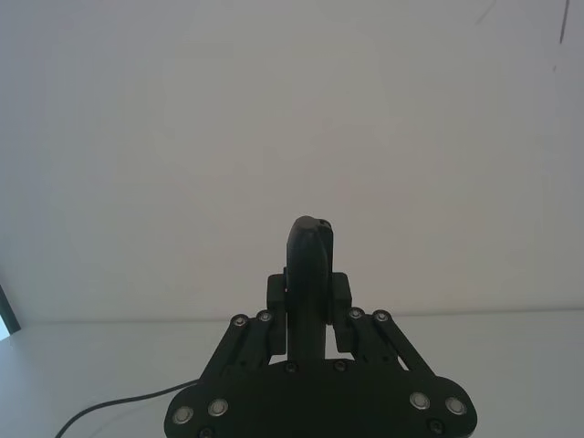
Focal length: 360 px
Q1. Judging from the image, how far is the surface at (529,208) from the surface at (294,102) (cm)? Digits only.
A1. 30

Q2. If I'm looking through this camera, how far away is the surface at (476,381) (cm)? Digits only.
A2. 36

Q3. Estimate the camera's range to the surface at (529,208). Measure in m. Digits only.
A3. 0.42

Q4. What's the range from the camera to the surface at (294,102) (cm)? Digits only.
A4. 42

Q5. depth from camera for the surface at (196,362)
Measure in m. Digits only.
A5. 0.48

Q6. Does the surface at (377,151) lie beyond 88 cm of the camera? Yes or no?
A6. no

